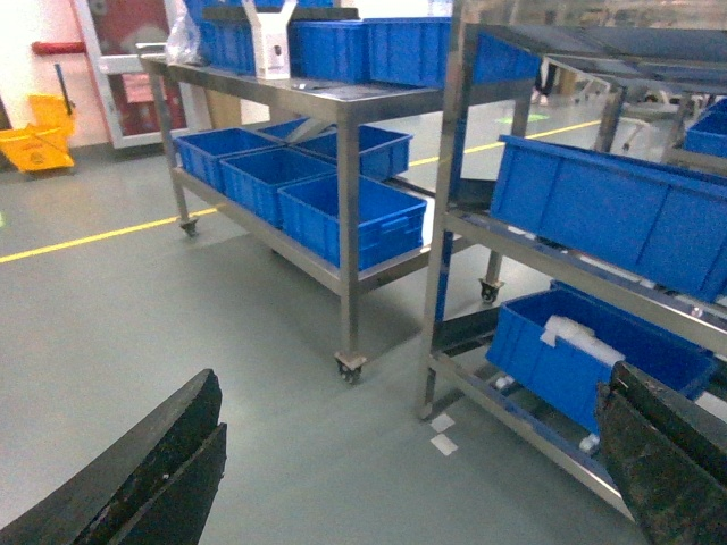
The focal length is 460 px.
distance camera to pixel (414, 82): 4.4 feet
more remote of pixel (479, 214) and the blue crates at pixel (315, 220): the blue crates at pixel (315, 220)
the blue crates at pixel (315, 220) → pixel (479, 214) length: 1.9 feet
